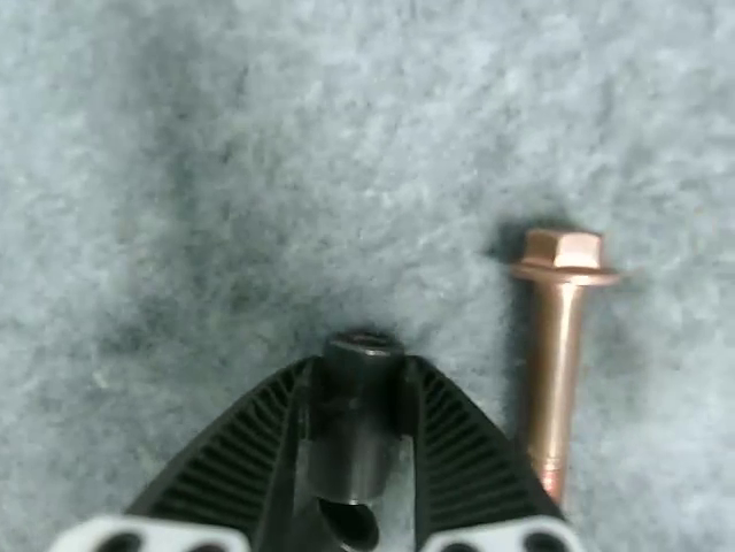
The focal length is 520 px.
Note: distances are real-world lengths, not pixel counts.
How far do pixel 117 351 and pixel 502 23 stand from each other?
12.8cm

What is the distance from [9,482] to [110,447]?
4.4 centimetres

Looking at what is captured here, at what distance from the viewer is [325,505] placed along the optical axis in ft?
0.40

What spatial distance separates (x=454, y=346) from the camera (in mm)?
118

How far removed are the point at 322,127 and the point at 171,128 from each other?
42 millimetres

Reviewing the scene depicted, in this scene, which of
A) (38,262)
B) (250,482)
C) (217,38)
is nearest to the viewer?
(250,482)

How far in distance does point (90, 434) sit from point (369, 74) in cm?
12.6

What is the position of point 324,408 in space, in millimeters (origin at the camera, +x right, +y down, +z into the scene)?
(-13, 29, 115)

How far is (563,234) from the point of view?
107 millimetres

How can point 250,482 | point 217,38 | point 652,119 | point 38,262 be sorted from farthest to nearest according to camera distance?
1. point 38,262
2. point 217,38
3. point 652,119
4. point 250,482

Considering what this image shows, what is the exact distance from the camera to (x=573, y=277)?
105 mm

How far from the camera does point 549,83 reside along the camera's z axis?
10.8 centimetres

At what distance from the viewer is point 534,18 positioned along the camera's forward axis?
0.11 metres

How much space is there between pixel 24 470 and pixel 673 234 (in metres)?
0.19

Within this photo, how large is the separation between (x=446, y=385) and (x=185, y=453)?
2.09 inches

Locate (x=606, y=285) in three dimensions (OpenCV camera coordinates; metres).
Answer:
(0.047, 0.002, 0.108)

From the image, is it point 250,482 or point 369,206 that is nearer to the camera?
point 250,482

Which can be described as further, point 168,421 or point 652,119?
point 168,421

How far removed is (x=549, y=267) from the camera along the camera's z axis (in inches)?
4.25

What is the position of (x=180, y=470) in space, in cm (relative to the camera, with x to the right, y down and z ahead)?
(-3.2, 3.1, 8.2)

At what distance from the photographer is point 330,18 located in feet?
0.40

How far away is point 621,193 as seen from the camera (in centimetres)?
10.6

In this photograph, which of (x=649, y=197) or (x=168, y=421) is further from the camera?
(x=168, y=421)
